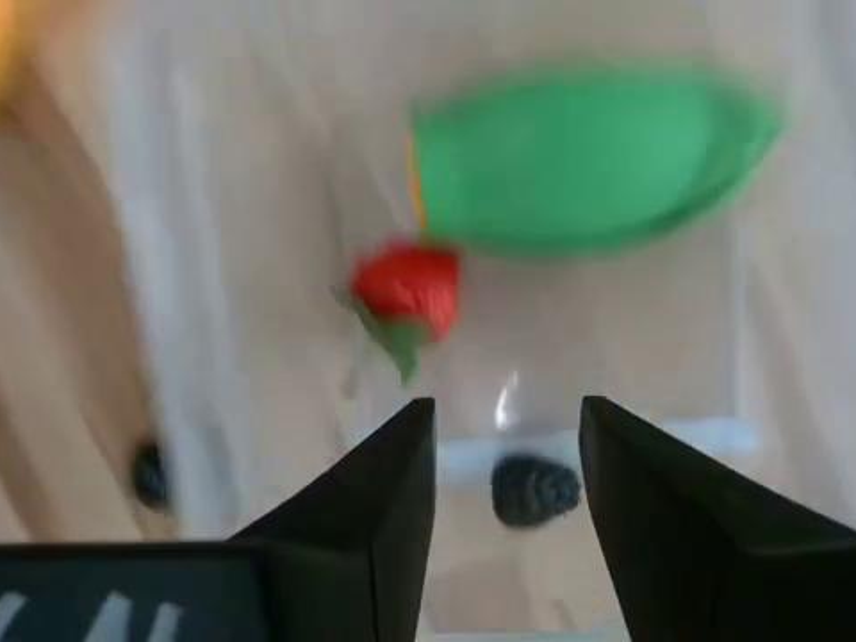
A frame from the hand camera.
How far must you still advance to be level with the red strawberry? (in mm) A rough figure will do.

50 millimetres.

How far must you still advance to be level with the dark blackberry @ x=534, y=482? (in mm) A rough figure will do.

49 millimetres.

Up or down, and how much, to bring the fingers in line with the red strawberry in the wrist camera picture? (in mm) A rough figure will do.

12 millimetres up.

